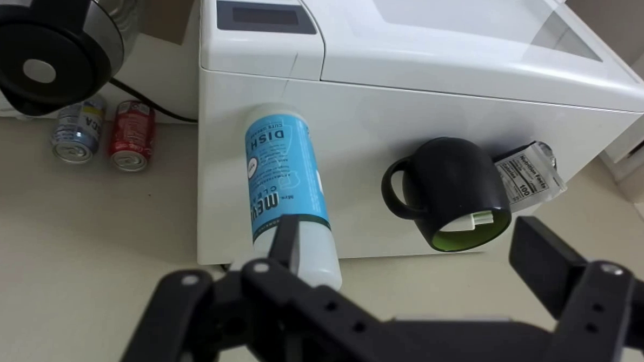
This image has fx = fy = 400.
Query: The spot at pixel 593,107 — depth?
A. 67.0 centimetres
B. 45.4 centimetres
Result: B
Query: Range to the spot at pixel 417,36?
A. 11.3 centimetres
B. 25.8 centimetres
C. 38.9 centimetres
D. 17.0 centimetres
Result: C
Query: Of the two, the spot at pixel 593,91 and the spot at pixel 81,239, which is closest to the camera?
A. the spot at pixel 593,91
B. the spot at pixel 81,239
Result: A
